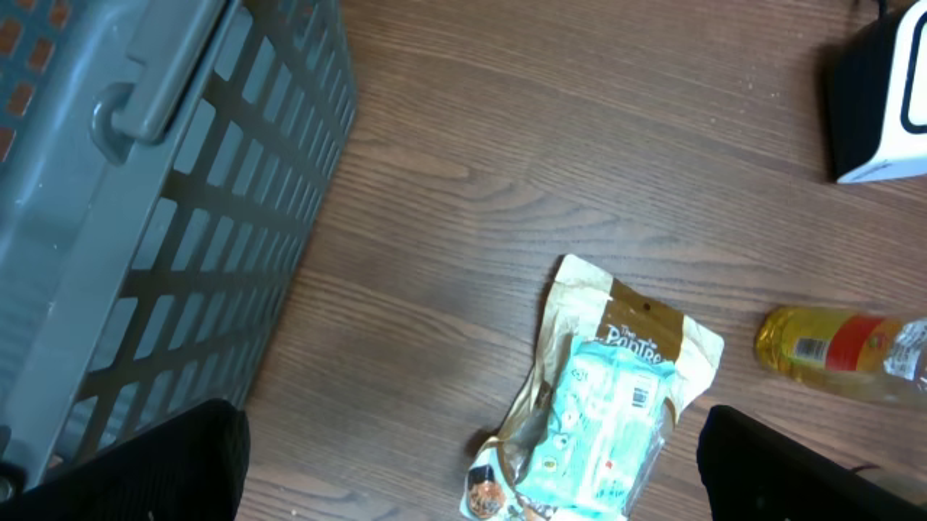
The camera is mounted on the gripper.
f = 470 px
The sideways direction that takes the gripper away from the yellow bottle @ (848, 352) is left.
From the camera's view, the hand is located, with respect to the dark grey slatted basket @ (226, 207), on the right.
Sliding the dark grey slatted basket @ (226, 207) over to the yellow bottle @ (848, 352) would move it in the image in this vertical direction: down.
